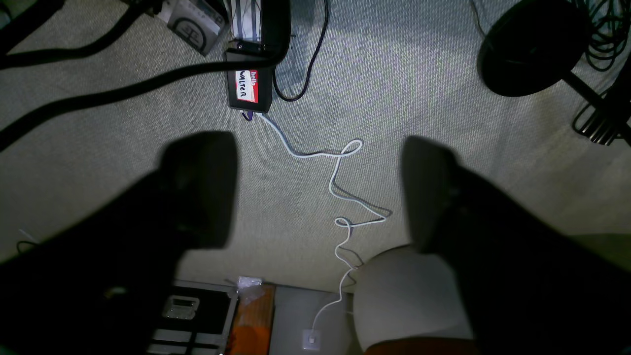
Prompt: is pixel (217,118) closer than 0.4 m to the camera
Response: no

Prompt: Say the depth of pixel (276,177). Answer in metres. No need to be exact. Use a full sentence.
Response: The distance between the lens and pixel (276,177) is 0.9 m.

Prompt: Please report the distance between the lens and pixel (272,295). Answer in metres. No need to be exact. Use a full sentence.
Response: The range from the camera to pixel (272,295) is 1.4 m.

